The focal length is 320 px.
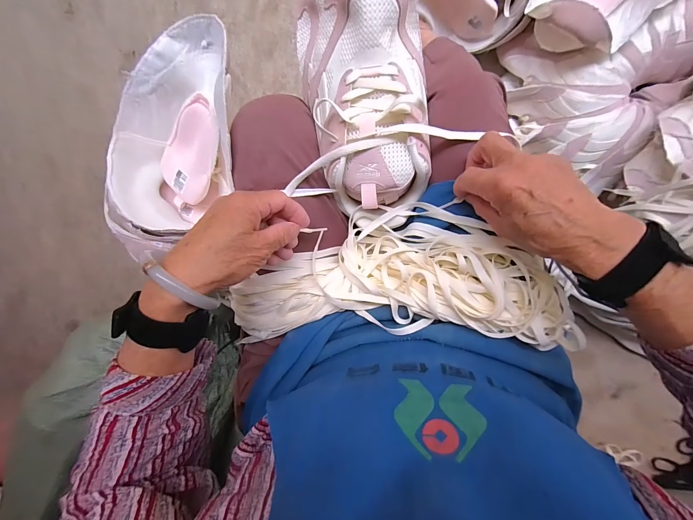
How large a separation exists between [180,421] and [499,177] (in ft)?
1.071

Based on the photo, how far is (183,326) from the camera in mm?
244

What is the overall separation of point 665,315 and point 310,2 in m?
0.417

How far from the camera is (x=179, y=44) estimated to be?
0.342 metres

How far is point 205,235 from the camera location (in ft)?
0.778

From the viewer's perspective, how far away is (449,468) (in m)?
0.206

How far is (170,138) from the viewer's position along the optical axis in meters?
0.402

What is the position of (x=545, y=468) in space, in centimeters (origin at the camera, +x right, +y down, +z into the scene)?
(12.6, 13.2, 20.2)

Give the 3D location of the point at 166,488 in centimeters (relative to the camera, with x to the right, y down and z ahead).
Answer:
(-14.3, 18.2, 25.4)

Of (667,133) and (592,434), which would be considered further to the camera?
(592,434)

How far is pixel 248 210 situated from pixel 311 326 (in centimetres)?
15.7

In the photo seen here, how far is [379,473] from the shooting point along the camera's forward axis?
201 millimetres

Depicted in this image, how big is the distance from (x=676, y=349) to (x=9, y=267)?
1.303 meters

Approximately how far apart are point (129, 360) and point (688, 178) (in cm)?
66.5

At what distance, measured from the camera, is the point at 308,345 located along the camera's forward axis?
1.148 ft

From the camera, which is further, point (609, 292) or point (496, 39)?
point (496, 39)

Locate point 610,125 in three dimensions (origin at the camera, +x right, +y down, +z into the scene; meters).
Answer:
(0.447, -0.227, 0.540)

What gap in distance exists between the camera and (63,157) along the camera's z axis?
812 mm

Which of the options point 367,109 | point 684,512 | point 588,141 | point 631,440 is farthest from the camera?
point 631,440

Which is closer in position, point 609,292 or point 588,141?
point 609,292

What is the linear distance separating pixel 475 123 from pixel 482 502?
33.5 centimetres

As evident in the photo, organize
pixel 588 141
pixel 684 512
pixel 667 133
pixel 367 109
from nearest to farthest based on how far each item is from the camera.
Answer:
pixel 684 512 → pixel 367 109 → pixel 667 133 → pixel 588 141

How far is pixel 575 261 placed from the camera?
23.8 cm
